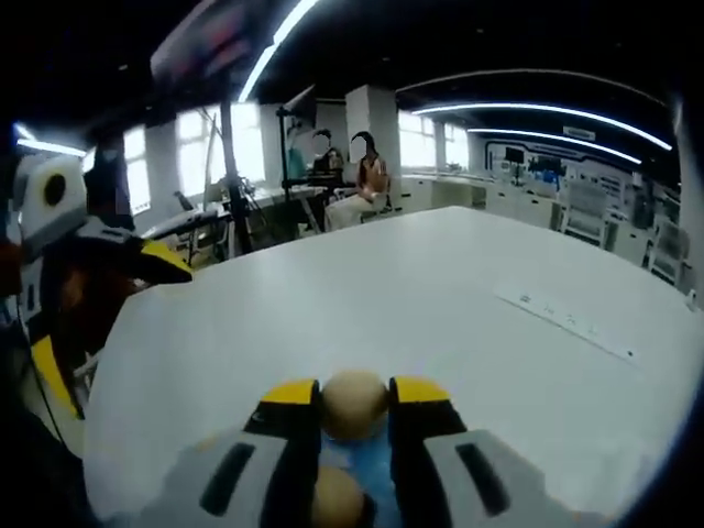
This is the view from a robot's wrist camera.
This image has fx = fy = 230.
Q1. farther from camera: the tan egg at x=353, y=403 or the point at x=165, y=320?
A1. The point at x=165, y=320

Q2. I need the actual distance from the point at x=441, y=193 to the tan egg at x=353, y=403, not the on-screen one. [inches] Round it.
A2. 126 in

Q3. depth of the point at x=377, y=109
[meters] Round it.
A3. 3.42 m

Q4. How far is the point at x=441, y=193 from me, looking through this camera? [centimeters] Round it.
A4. 284 cm

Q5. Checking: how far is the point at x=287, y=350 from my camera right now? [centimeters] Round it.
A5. 22 cm

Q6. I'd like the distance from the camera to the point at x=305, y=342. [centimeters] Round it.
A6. 23 cm

